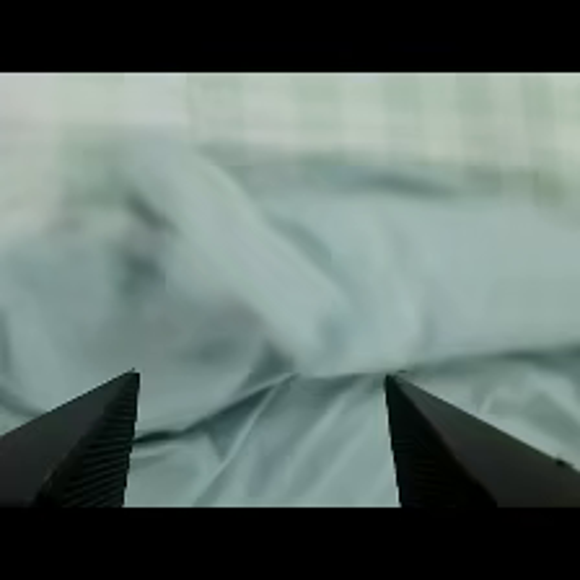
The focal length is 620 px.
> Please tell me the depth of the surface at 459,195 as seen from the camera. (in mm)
500
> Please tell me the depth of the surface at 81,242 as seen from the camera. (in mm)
350
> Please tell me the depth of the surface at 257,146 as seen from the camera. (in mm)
413
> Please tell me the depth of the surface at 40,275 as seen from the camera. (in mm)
336
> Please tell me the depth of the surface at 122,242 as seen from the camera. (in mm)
361
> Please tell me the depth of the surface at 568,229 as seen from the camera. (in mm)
561
